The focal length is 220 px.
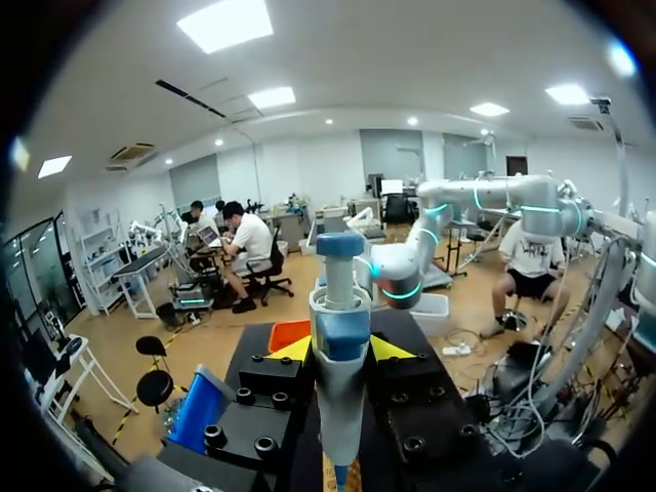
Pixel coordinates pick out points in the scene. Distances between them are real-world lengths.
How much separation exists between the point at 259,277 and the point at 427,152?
535.1 centimetres

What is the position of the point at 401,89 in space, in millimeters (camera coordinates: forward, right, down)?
(2451, 942, -2487)

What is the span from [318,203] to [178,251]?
3.56m

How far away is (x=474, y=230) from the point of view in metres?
3.56

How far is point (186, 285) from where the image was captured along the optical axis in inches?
90.10

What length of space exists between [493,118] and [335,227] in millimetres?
4565

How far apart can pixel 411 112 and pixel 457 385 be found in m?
4.21

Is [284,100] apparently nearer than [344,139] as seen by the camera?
Yes

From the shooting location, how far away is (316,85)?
224.0cm

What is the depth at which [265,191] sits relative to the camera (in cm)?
505.1

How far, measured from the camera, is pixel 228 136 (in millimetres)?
3457

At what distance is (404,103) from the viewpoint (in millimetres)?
3048

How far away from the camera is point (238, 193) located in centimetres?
500.6

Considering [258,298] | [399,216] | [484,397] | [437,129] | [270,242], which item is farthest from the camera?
[437,129]

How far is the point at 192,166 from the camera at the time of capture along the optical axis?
4.55 metres

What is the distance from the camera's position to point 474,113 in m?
3.07

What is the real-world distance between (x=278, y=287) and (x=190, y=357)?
139.3 cm

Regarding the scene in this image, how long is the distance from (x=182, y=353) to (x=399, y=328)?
2.06 metres

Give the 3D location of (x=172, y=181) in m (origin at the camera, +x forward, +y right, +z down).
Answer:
(4.568, -4.670, -2.093)

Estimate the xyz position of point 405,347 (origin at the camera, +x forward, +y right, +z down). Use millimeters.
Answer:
(656, 224, 307)

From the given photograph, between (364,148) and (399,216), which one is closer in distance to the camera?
(399,216)

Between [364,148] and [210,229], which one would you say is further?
[364,148]

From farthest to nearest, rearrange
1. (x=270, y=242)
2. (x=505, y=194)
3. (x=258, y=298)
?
(x=258, y=298)
(x=270, y=242)
(x=505, y=194)
